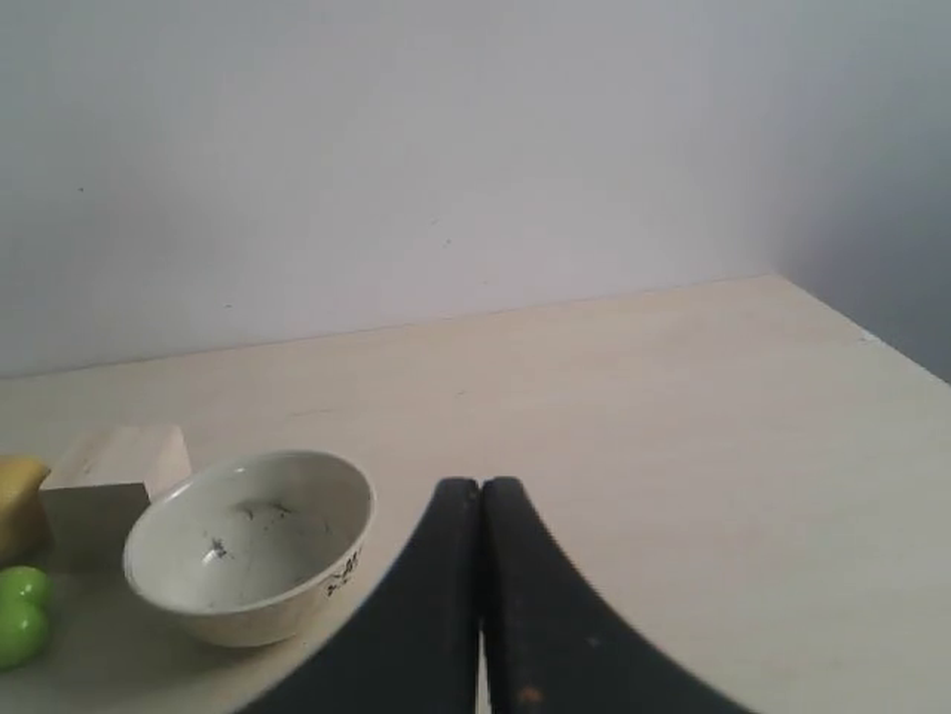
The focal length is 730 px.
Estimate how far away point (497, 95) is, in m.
0.622
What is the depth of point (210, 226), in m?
0.634
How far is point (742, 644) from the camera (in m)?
0.353
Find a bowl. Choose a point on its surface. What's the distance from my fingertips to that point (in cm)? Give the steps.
Where the fingertips would meet: at (482, 535), depth ≈ 12.0 cm
Bowl: at (245, 549), depth ≈ 42.4 cm
Ahead = object depth - fingertip depth = 42.4 - 12.0 = 30.4 cm
Right of the fingertips ≈ -13.2 cm
Down from the fingertips ≈ 9.3 cm
Distance = sqrt(ahead^2 + right^2 + down^2) = sqrt(30.4^2 + (-13.2)^2 + 9.3^2) = 34.4 cm
